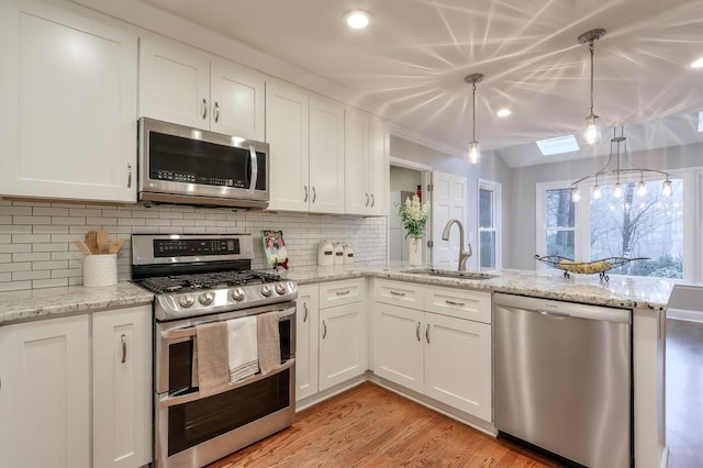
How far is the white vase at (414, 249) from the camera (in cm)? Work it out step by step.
Endpoints: (415, 237), (414, 265)
True size: about 26.4 cm
Size in pixels = sqrt((415 - 414)^2 + (265 - 237)^2) = 28 px
Focal length: about 350 px
Distance from the camera = focal length * true size / size in pixels = 350 * 26.4 / 28 = 330.0 cm
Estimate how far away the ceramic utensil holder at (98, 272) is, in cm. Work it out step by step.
Endpoints: (82, 270), (117, 270)
True size: about 18.8 cm
Size in pixels = 117 - 82 = 35 px
Distance from the camera = focal length * true size / size in pixels = 350 * 18.8 / 35 = 188.0 cm
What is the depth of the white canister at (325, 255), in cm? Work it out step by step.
Endpoints: (325, 240), (325, 266)
True size: about 23.5 cm
Size in pixels = 266 - 240 = 26 px
Distance from the camera = focal length * true size / size in pixels = 350 * 23.5 / 26 = 316.3 cm
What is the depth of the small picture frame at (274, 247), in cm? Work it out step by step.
Endpoints: (270, 229), (278, 264)
True size: about 28.5 cm
Size in pixels = sqrt((278 - 270)^2 + (264 - 229)^2) = 36 px
Distance from the camera = focal length * true size / size in pixels = 350 * 28.5 / 36 = 277.1 cm
